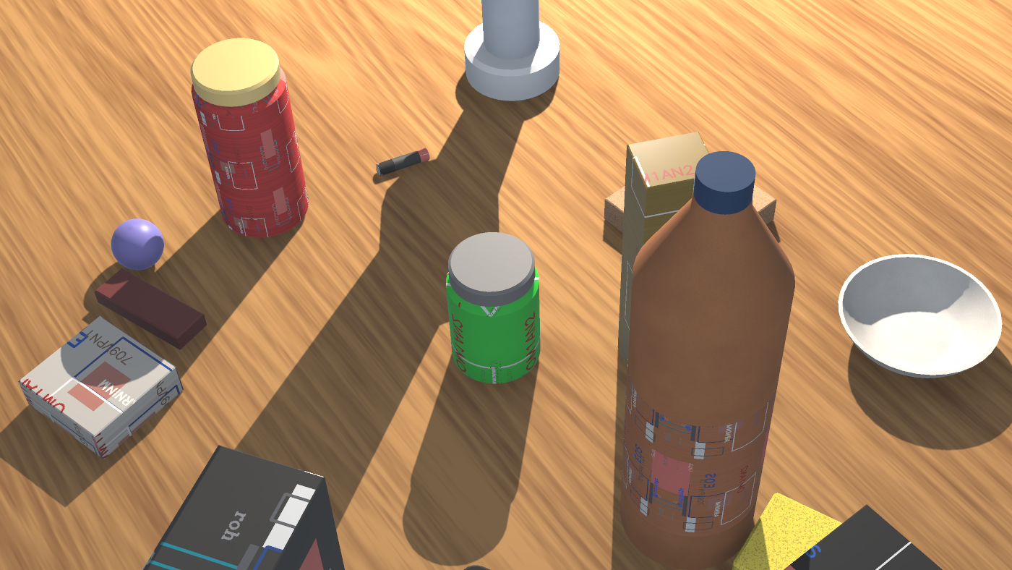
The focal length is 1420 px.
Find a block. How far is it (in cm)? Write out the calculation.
Pixel: (150, 308)
Endpoints: (139, 326), (160, 290)
Size in pixels = √((160 - 139)² + (326 - 290)²) = 42 px
Real size ≈ 3.2 cm
Distance = focal length × real size / size in pixels = 1420 × 3.2 / 42 = 108.2 cm
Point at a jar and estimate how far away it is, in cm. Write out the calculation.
Pixel: (494, 307)
Endpoints: (491, 232), (494, 382)
Size in pixels = √((494 - 491)² + (382 - 232)²) = 150 px
Real size ≈ 10.9 cm
Distance = focal length × real size / size in pixels = 1420 × 10.9 / 150 = 103.2 cm
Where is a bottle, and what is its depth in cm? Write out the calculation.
Pixel: (702, 370)
Endpoints: (628, 356), (781, 364)
Size in pixels = √((781 - 628)² + (364 - 356)²) = 153 px
Real size ≈ 8.5 cm
Distance = focal length × real size / size in pixels = 1420 × 8.5 / 153 = 78.9 cm
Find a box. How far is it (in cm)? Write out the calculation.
Pixel: (101, 386)
Endpoints: (56, 424), (145, 346)
Size in pixels = √((145 - 56)² + (424 - 346)²) = 118 px
Real size ≈ 8.1 cm
Distance = focal length × real size / size in pixels = 1420 × 8.1 / 118 = 97.5 cm
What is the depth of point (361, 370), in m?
1.037
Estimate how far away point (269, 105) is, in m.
1.036
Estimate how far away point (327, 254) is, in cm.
111.7
